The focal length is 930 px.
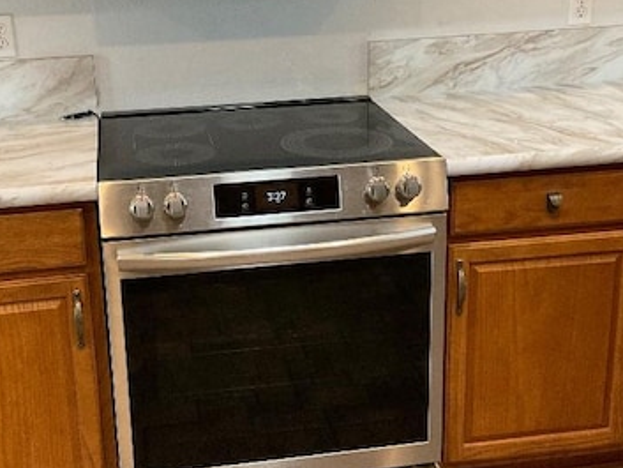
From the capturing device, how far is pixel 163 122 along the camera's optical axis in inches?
89.7

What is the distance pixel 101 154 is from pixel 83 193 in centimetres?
23

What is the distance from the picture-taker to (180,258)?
184 cm

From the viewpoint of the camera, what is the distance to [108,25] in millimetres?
2286

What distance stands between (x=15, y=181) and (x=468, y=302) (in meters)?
1.01

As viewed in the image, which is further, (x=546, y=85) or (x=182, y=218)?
(x=546, y=85)

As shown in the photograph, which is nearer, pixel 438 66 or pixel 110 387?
pixel 110 387

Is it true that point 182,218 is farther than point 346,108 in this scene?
No

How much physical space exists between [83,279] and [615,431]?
1.32m

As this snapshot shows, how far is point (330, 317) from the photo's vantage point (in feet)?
6.57

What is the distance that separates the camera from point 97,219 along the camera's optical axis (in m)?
1.86

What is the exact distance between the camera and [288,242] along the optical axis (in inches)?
74.5

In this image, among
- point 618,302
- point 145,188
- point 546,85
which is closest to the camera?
point 145,188

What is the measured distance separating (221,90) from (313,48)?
266 mm

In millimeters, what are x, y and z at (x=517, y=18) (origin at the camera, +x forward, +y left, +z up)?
(2499, -558, 583)

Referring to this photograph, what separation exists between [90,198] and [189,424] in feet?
1.83

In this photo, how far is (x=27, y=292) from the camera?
188cm

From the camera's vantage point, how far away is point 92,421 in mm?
2017

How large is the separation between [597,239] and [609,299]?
156 millimetres

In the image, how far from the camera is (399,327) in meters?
2.06

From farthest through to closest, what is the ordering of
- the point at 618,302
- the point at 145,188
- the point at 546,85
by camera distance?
1. the point at 546,85
2. the point at 618,302
3. the point at 145,188

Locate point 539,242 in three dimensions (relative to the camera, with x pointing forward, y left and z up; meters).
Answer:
(2.07, -0.50, -0.02)

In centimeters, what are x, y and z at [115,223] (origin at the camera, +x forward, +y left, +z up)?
(182, 39, 2)
